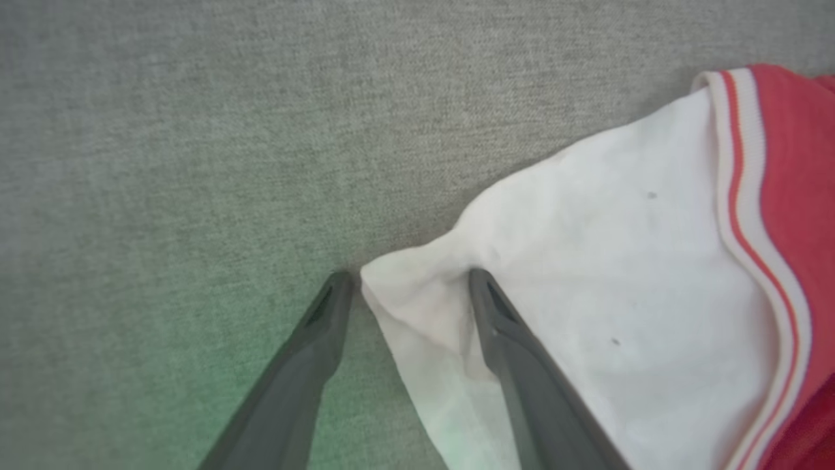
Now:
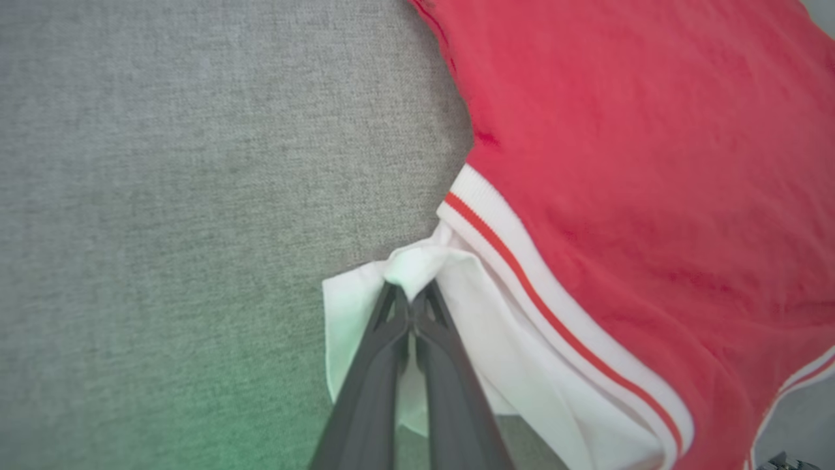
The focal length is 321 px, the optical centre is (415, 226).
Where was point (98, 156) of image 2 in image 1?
out of view
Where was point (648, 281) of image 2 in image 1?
out of view
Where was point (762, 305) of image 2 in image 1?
out of view
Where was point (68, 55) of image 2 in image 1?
out of view
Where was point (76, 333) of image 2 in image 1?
out of view
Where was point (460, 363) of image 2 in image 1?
on the gripper
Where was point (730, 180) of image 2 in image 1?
out of view
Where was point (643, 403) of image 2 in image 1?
out of view
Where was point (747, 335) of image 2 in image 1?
out of view
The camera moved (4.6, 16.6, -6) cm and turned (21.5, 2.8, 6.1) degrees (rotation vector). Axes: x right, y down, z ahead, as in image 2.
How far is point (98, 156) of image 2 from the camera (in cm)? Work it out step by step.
Match in image 1: out of view, so can't triangulate
Depth by eye ≈ 9.5 cm
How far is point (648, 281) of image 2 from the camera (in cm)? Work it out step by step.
Match in image 1: out of view, so can't triangulate
Depth by eye ≈ 12.1 cm
